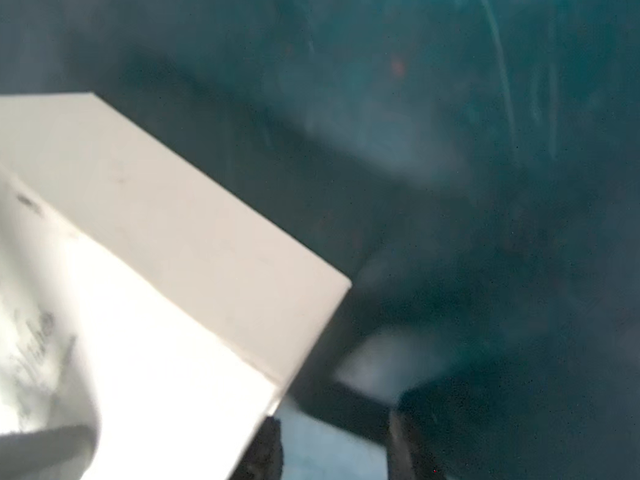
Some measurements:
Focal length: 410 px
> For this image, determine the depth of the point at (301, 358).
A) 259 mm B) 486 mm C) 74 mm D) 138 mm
C) 74 mm
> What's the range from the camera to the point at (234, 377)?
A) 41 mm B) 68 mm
B) 68 mm
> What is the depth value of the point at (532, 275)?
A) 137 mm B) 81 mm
B) 81 mm
